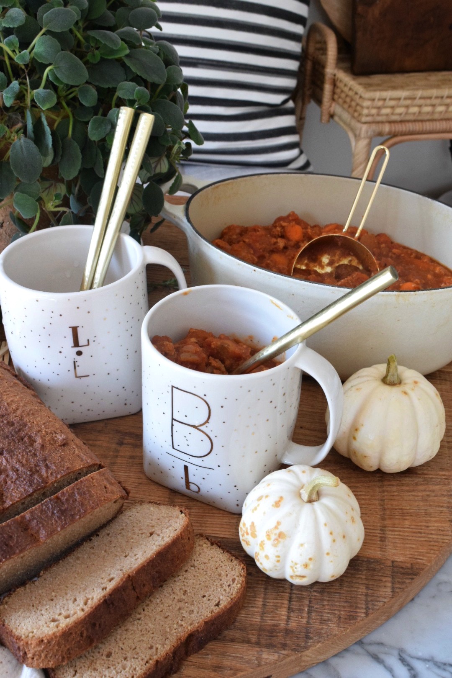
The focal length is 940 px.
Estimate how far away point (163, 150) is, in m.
0.669
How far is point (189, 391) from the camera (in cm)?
54.2
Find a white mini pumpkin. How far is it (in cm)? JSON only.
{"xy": [301, 525], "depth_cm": 53.9}
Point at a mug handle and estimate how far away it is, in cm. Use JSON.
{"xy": [334, 407], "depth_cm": 56.6}
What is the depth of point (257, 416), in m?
0.551
